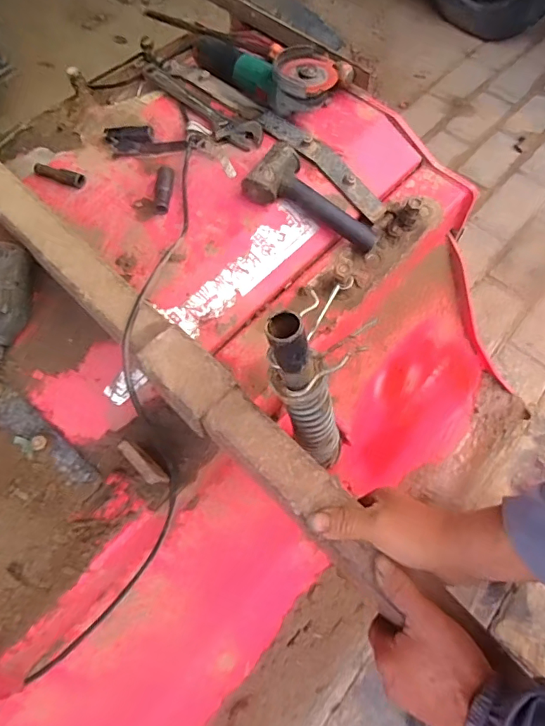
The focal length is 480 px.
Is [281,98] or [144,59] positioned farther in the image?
[144,59]

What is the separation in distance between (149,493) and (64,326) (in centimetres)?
24.0

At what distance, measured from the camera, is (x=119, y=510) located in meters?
0.616

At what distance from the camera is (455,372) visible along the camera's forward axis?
1.089 metres

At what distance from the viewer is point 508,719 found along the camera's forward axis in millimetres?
341

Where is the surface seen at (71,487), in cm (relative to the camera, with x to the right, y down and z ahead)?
(-23.0, 13.9, 60.8)

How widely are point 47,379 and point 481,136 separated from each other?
177.3 cm

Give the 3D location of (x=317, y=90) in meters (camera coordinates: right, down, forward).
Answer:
(0.071, -0.429, 0.701)

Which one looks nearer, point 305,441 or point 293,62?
point 305,441

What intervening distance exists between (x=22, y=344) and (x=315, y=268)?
0.411 m

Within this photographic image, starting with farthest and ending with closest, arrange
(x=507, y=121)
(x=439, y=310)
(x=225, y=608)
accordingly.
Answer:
(x=507, y=121) > (x=439, y=310) > (x=225, y=608)

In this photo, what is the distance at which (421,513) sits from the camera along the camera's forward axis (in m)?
0.429

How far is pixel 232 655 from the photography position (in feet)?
2.950

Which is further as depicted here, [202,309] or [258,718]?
[258,718]

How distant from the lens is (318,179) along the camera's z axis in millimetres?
749

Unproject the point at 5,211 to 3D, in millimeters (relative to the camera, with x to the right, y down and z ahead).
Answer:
(-330, -194, 616)

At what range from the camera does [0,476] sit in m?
0.595

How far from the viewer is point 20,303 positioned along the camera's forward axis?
0.624 metres

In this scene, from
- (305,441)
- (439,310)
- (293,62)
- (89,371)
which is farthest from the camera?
(439,310)

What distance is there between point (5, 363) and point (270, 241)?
38.2 cm

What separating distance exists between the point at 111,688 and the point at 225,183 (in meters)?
0.764

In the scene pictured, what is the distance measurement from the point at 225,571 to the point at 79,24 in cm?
263.6

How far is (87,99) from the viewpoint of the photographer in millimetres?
903
